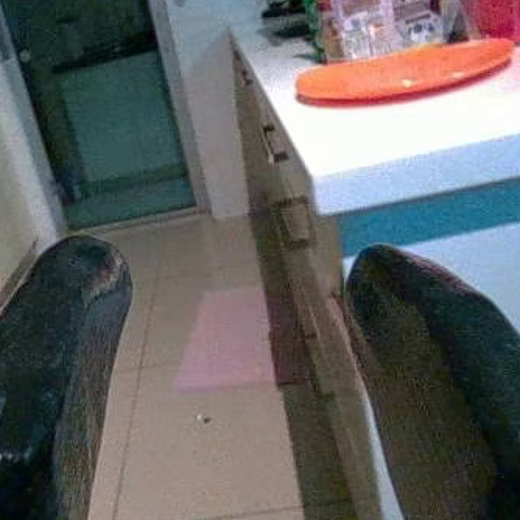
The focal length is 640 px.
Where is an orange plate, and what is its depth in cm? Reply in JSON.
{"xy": [313, 84], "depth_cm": 70.6}
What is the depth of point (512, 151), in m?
0.446
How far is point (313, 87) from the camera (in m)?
0.699
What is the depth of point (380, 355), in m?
0.092
